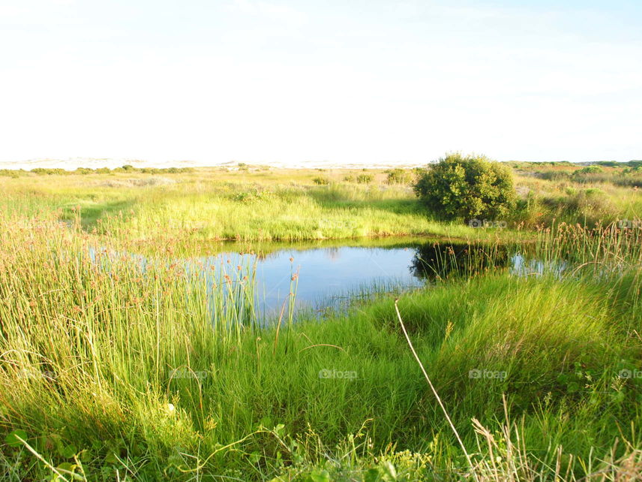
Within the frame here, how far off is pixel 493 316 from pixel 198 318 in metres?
2.34

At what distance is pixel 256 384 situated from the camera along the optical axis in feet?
7.84

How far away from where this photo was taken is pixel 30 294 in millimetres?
2920

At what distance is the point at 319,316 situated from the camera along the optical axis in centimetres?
488

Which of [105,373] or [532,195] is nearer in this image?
[105,373]

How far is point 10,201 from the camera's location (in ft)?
35.0

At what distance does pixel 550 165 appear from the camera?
52.0 m

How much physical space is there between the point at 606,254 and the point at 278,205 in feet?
34.9

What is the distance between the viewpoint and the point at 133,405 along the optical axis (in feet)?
7.00

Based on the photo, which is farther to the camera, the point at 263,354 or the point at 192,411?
the point at 263,354

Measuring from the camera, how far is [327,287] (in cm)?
648

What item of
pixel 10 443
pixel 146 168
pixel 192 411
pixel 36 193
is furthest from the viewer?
pixel 146 168

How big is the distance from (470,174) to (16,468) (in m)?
12.3

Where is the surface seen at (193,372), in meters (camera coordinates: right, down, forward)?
(-0.73, 0.76, 2.30)

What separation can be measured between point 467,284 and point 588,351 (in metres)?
1.95

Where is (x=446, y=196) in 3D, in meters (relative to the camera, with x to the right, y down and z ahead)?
(3.81, -1.35, 12.06)

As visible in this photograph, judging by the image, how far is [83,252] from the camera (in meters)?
3.47

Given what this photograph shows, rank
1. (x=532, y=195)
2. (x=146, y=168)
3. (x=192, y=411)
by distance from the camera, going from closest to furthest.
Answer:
(x=192, y=411)
(x=532, y=195)
(x=146, y=168)

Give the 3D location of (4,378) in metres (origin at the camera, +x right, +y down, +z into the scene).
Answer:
(-1.77, 0.77, 2.24)

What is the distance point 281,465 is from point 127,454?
862mm

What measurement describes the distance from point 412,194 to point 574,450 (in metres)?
14.4

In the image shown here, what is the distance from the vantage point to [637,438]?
2.06 m

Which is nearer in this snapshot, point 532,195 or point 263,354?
point 263,354
